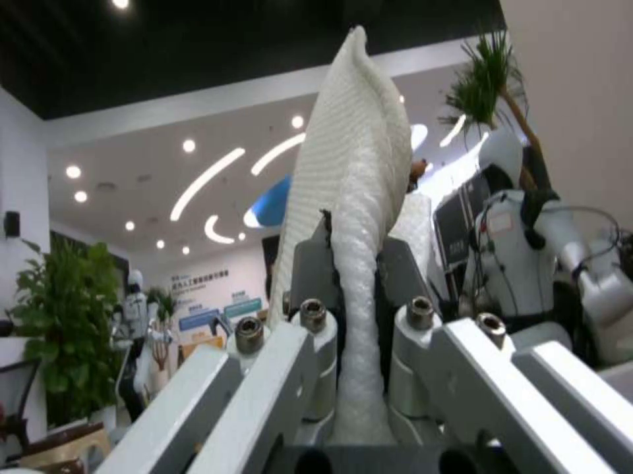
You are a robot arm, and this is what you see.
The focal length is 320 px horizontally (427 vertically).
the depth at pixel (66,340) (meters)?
Approximately 2.80 metres.

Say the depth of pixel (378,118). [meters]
Approximately 0.14 metres.

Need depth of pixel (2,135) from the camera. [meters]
Approximately 2.95 metres.

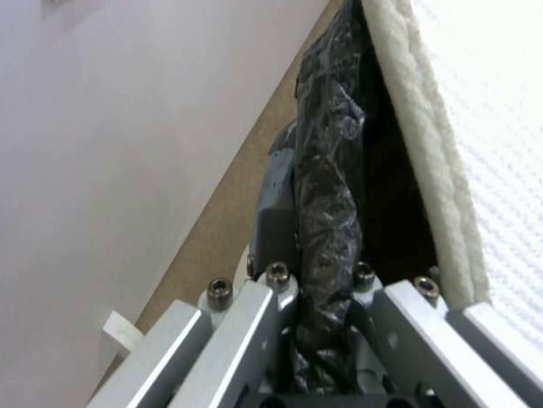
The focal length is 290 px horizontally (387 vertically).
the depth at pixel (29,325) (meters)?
Approximately 0.28 metres.

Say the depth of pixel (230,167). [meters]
Approximately 0.68 metres.

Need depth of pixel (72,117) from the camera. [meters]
Approximately 0.25 metres.

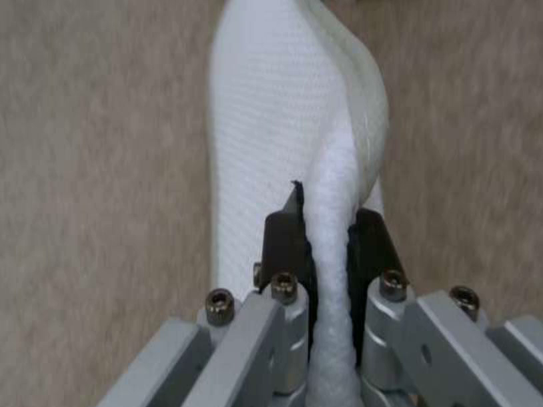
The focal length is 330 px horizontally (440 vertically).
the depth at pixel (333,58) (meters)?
Approximately 0.15 metres.

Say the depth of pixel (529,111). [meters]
Approximately 0.18 metres.

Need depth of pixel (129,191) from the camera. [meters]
Approximately 0.22 metres.

